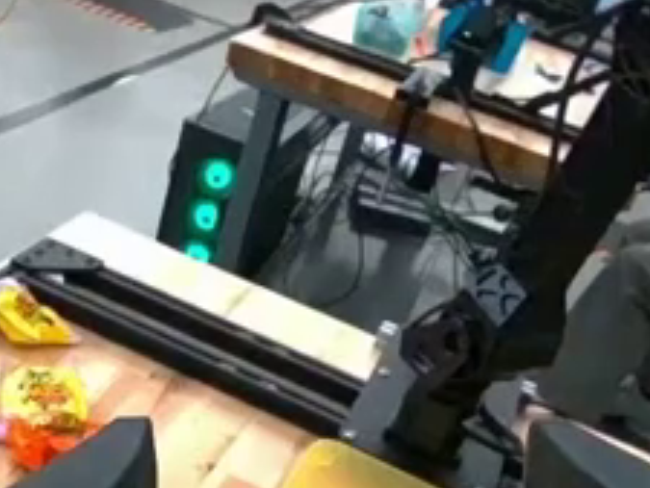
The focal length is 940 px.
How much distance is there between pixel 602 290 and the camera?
81.49 inches

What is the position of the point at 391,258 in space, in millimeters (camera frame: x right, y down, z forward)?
(207, 50, 3022)

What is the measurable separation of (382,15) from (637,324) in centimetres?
87.8

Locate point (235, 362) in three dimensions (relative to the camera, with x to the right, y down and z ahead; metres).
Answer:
(-0.077, 0.101, 0.787)

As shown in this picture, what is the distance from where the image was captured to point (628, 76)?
58.6cm

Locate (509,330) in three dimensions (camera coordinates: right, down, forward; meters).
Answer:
(0.128, 0.062, 0.663)

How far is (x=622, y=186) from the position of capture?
615mm

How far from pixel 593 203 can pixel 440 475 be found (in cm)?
23.5

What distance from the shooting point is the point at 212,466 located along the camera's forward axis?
0.679 m

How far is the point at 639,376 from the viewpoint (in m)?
2.213

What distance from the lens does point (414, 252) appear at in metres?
3.089

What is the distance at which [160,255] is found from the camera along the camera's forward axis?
918 mm

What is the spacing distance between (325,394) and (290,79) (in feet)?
3.658

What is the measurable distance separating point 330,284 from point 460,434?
202.5 cm

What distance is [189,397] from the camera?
0.744 metres

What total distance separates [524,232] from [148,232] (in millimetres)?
2429

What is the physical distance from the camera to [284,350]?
0.815m

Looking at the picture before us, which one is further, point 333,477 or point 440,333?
point 440,333

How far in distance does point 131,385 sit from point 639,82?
431 mm
